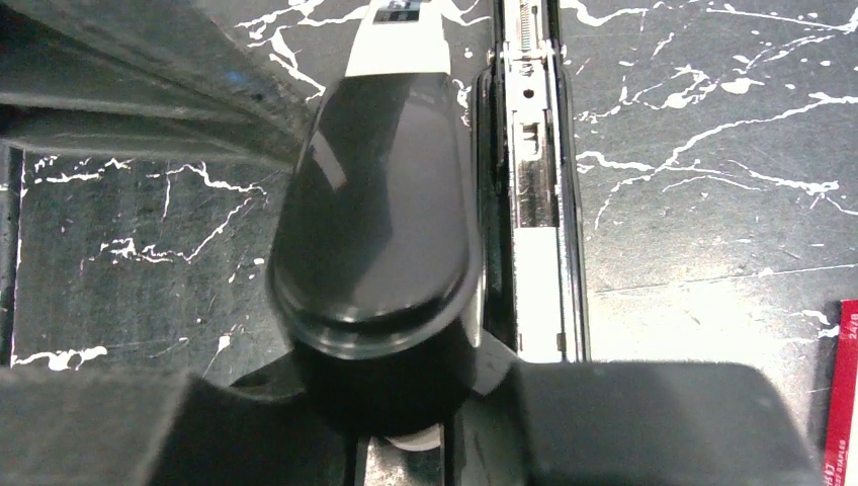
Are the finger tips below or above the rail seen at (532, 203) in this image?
In the image, the finger tips are below the rail seen at (532, 203).
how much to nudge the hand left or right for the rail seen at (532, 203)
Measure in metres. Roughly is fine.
It comes to 0.04 metres to the right.
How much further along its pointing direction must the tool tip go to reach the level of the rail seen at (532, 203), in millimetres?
15 millimetres ahead.
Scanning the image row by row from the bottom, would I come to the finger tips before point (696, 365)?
No.
